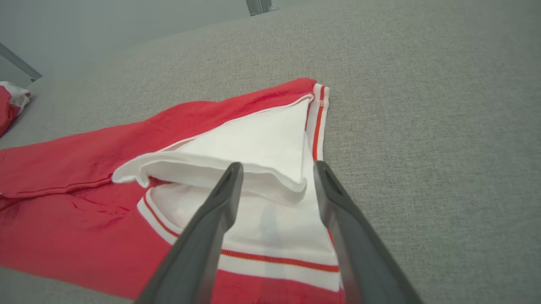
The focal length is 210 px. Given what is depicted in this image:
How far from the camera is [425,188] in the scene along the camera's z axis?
5.56 inches

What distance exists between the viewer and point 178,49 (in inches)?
12.99

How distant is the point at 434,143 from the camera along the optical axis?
0.509 ft

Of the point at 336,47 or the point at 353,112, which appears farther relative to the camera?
the point at 336,47

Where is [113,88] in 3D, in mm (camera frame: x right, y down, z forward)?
(-235, -94, 305)

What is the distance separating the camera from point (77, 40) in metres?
0.730

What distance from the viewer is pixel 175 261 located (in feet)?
0.199

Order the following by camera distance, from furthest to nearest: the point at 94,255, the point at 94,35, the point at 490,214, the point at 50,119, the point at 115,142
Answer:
the point at 94,35
the point at 50,119
the point at 115,142
the point at 94,255
the point at 490,214

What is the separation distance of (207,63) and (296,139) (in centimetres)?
19.2

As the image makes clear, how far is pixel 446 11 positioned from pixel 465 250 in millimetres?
270

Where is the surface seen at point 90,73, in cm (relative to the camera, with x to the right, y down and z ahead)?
(-32.9, -14.2, 36.8)

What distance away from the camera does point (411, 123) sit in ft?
0.546

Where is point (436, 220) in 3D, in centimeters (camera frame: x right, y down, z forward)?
(10.7, 4.4, 13.2)

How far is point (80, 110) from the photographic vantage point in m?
0.298

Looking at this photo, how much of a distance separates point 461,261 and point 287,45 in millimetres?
259

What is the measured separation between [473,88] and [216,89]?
247 millimetres

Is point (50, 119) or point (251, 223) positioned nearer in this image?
point (251, 223)

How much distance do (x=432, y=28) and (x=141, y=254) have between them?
13.96 inches

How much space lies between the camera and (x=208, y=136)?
0.175 metres

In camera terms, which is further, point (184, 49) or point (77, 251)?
point (184, 49)

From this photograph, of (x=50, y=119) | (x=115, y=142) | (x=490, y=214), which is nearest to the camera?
(x=490, y=214)

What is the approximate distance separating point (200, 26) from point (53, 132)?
0.556m

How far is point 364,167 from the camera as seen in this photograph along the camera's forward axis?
0.516 ft
